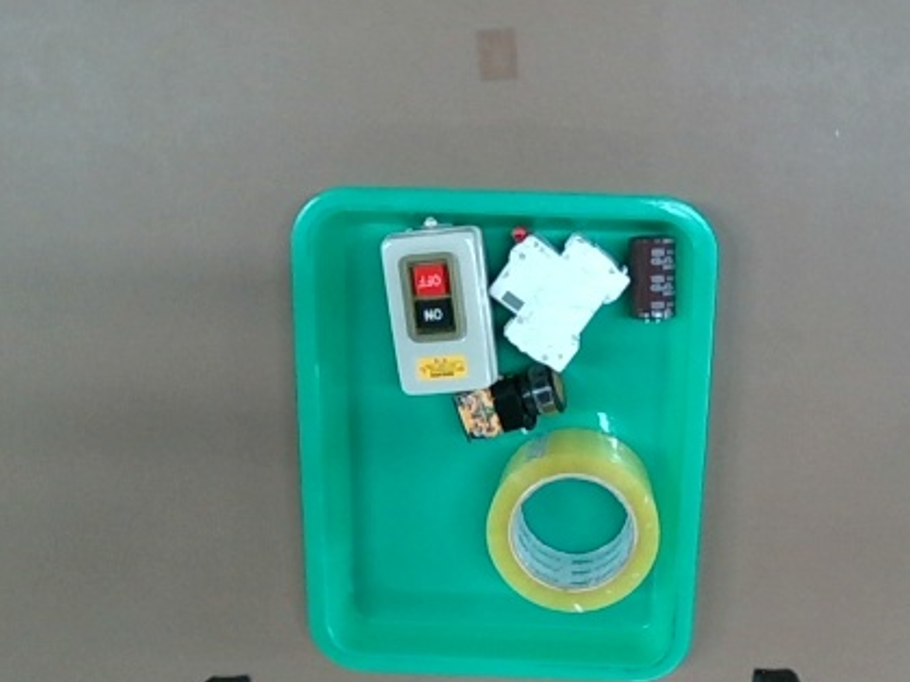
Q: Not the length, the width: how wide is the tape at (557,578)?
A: 10.9 cm
